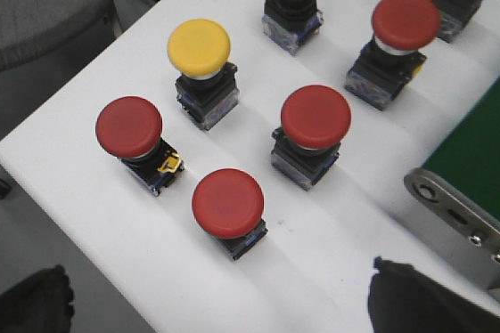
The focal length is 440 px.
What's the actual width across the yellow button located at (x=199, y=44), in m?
0.036 m.
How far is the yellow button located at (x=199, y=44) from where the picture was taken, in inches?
10.2 in.
